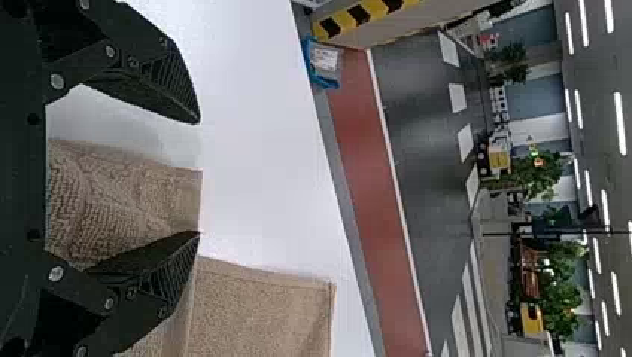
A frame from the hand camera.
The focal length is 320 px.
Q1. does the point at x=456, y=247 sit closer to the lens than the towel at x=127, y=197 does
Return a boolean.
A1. False

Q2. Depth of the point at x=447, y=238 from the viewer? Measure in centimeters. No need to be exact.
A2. 429

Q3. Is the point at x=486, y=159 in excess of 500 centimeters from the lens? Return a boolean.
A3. True

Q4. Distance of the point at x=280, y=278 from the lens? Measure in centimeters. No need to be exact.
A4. 25

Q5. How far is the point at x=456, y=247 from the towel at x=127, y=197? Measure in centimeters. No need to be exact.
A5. 508

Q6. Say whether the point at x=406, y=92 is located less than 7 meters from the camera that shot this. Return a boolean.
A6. True

